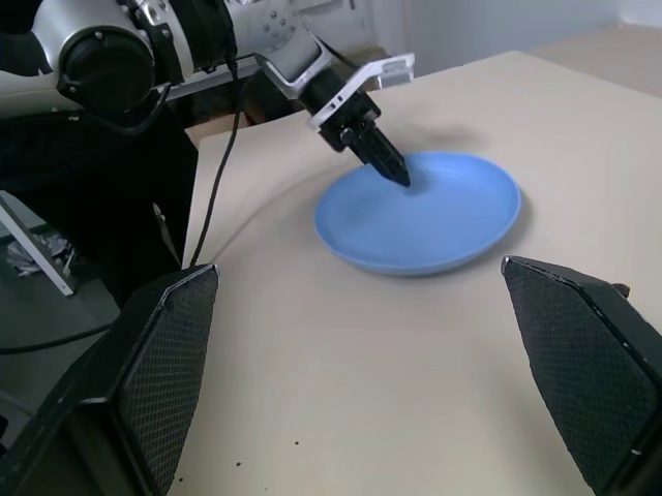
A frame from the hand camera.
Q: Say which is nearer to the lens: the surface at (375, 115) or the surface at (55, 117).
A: surface at (55, 117)
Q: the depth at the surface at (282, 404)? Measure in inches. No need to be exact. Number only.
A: 10
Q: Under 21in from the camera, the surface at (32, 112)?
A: yep
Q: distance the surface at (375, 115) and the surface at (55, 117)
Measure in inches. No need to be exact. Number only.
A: 11
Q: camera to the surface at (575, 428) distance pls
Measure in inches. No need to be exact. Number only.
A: 3
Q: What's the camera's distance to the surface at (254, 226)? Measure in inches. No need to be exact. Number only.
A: 17
